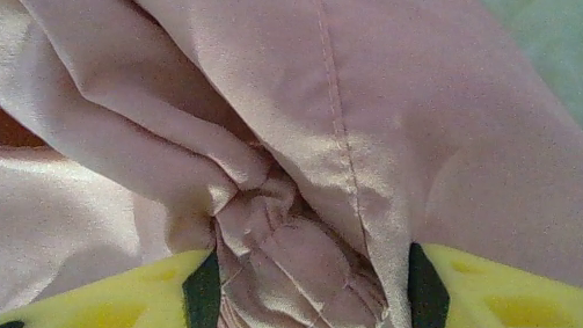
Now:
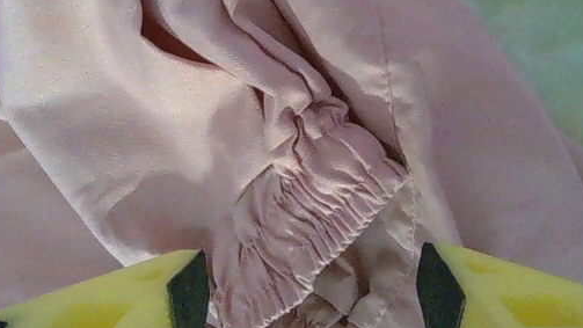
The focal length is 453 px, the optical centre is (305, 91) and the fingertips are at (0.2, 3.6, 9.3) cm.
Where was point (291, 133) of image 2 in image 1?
[204, 244]
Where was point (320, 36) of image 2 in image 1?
[236, 93]
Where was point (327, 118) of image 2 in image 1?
[258, 218]
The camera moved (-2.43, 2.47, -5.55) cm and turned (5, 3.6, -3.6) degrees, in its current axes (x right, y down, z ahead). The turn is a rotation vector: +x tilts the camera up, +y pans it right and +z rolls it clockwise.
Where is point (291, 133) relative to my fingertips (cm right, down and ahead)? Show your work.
Match in image 1: (204, 244)
Lens distortion: small
Without the rotation = (204, 244) rotated by (-5, -3.6, 3.6) degrees = (158, 285)
Parallax in y = 285 - 133 = 152 px
Pixels from centre = 285 - 91 = 194 px
Depth = (focal length · move down - pixels from centre · move ahead) / parallax = (453 · 2.47 - 194 · (-5.55)) / 152 = (1118.91 - (-1076.7)) / 152 = 2195.61 / 152 = 14.4 cm
Right of the camera = (x - centre x) · depth / focal length = (291 - 305) · 14.4 / 453 = -0.4 cm
Down from the camera = (y - centre y) · depth / focal length = (133 - 91) · 14.4 / 453 = 1.3 cm
From the fingertips = (right, down, depth) - fingertips = (-0.4, 1.3, 14.4) - (0.2, 3.6, 9.3) = (-0.6, -2.3, 5.1) cm
Would the fingertips close on that exact spot? no
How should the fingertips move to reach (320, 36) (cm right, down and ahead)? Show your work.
Match in image 1: (236, 93)
Lens distortion: small
Without the rotation = (236, 93) rotated by (-5, -3.6, 3.6) degrees = (205, 128)
Parallax in x = 205 - 320 = -115 px
Pixels from centre = 205 - 305 = -100 px
Depth = (focal length · move right - pixels from centre · move ahead) / parallax = (453 · (-2.43) - (-100) · (-5.55)) / (-115) = (-1100.79 - 555) / (-115) = -1655.79 / (-115) = 14.4 cm
Right of the camera = (x - centre x) · depth / focal length = (320 - 305) · 14.4 / 453 = 0.5 cm
Down from the camera = (y - centre y) · depth / focal length = (36 - 91) · 14.4 / 453 = -1.7 cm
From the fingertips = (right, down, depth) - fingertips = (0.5, -1.7, 14.4) - (0.2, 3.6, 9.3) = (0.3, -5.3, 5.1) cm
Would the fingertips close on that exact spot? no
